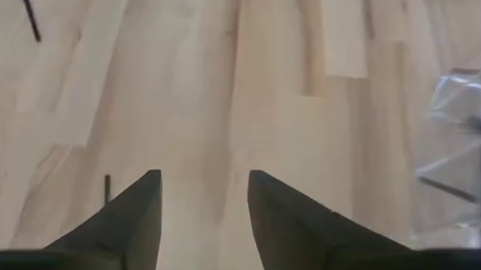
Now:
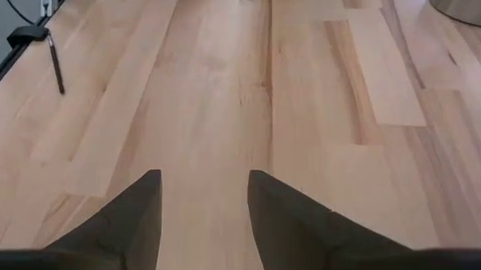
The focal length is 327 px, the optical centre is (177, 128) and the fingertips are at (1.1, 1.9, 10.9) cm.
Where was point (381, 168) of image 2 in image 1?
[321, 118]
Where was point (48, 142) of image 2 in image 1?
[31, 92]
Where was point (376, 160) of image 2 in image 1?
[319, 112]
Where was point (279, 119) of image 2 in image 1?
[241, 72]
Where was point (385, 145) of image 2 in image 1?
[327, 97]
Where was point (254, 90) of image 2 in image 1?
[221, 40]
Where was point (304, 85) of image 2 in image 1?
[267, 35]
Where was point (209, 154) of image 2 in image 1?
[177, 106]
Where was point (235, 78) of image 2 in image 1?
[204, 26]
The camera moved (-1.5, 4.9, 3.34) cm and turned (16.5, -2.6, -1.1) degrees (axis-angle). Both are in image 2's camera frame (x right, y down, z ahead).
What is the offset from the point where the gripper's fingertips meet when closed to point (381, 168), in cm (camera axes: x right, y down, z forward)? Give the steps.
Same point in image 1: (321, 118)
Lens distortion: small
Without the rotation = (321, 118) rotated by (-16.5, 2.6, 1.1) degrees = (344, 218)
Shift in y = 218 - 168 = 50 px
Pixels from centre = 218 - 128 = 90 px
Depth = (focal length · move down - pixels from centre · move ahead) / shift = (327 · 4.9 - 90 · 3.34) / 50 = (1602.3 - 300.6) / 50 = 1301.7 / 50 = 26.0 cm
Right of the camera ≈ 16.4 cm
Down from the camera ≈ 3.2 cm
From the fingertips = (right, down, depth) - fingertips = (16.4, 3.2, 26.0) - (1.1, 1.9, 10.9) = (15.3, 1.3, 15.1) cm
Would the fingertips close on that exact spot? no
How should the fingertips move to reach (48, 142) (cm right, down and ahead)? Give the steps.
Same point in image 1: (31, 92)
Lens distortion: small
Without the rotation = (31, 92) rotated by (-16.5, 2.6, 1.1) degrees = (47, 184)
Shift in y = 184 - 142 = 42 px
Pixels from centre = 184 - 128 = 56 px
Depth = (focal length · move down - pixels from centre · move ahead) / shift = (327 · 4.9 - 56 · 3.34) / 42 = (1602.3 - 187.04) / 42 = 1415.26 / 42 = 33.7 cm
Right of the camera = (x - centre x) · depth / focal length = (48 - 177) · 33.7 / 327 = -13.3 cm
Down from the camera = (y - centre y) · depth / focal length = (142 - 128) · 33.7 / 327 = 1.4 cm
From the fingertips = (right, down, depth) - fingertips = (-13.3, 1.4, 33.7) - (1.1, 1.9, 10.9) = (-14.4, -0.5, 22.8) cm
Would the fingertips close on that exact spot? no
